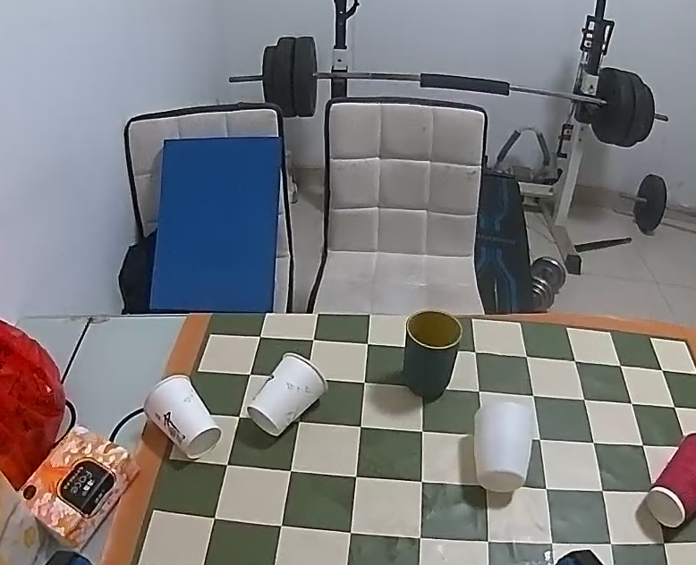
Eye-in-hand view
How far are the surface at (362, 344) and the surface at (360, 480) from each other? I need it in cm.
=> 22.9 cm
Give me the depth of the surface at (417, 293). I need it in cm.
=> 136.5 cm
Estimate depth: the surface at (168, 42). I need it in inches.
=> 59.4 in
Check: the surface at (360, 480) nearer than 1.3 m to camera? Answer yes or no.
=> Yes
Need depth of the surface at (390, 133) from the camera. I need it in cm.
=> 133.2 cm
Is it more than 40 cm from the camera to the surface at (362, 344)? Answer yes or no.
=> Yes
